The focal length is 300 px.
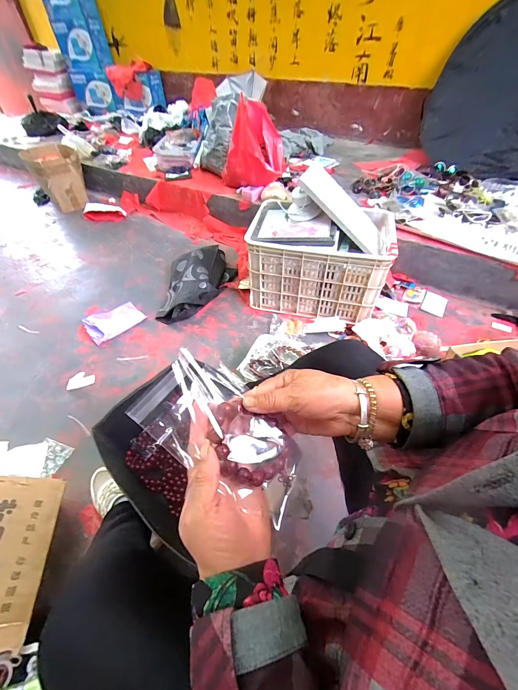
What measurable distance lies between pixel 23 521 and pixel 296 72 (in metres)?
2.932

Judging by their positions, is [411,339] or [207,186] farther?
[207,186]

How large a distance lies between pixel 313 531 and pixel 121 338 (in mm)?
910

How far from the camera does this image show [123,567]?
36.0cm

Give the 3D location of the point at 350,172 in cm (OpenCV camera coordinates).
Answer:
(53.5, -100.8, 172.3)

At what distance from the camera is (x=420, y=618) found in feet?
0.561

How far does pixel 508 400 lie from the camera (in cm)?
29.3

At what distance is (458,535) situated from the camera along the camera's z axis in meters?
0.186

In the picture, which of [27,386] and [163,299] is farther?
[163,299]

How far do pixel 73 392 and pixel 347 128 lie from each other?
2.384 meters

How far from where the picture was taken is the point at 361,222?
3.770ft

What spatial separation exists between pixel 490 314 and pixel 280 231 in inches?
36.87

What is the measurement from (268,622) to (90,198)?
2.507 m

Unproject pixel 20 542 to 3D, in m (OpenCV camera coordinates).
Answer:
(-0.446, 0.371, 0.554)

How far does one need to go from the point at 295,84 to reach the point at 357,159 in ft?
2.907

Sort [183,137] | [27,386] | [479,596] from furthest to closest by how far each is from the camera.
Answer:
[183,137]
[27,386]
[479,596]

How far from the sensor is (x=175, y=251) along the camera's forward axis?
5.051 feet

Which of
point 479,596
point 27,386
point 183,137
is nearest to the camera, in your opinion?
point 479,596

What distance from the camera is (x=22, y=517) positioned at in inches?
22.77

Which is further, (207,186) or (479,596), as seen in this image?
(207,186)

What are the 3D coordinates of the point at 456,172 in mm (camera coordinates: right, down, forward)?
(1068, -931, 1596)

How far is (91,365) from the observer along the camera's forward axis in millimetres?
1035

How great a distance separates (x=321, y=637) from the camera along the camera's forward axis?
253 mm
